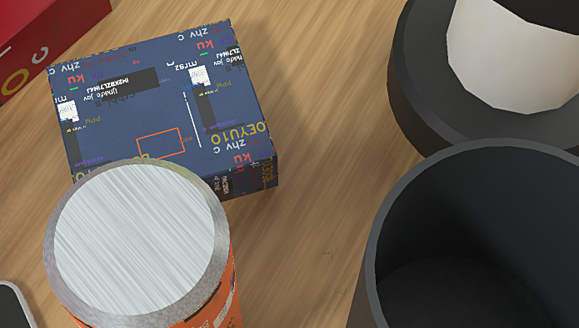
camera to the can at 147,268 longer than camera to the box at 168,109?
(1) Yes
(2) No
2
Depth to the surface at 451,143, please.
(1) 72.8 cm
(2) 137.4 cm
(3) 20.4 cm
(4) 38.6 cm
4
Guess how far the surface at 143,128 is from the lens.
(1) 19.1 cm
(2) 38.7 cm
2
What depth would a depth sensor at the camera report for the surface at 521,83?
(1) 52.5 cm
(2) 36.7 cm
(3) 75.2 cm
(4) 107.6 cm
2
depth from camera for the surface at 54,9
(1) 198.6 cm
(2) 117.4 cm
(3) 41.0 cm
(4) 69.4 cm
3
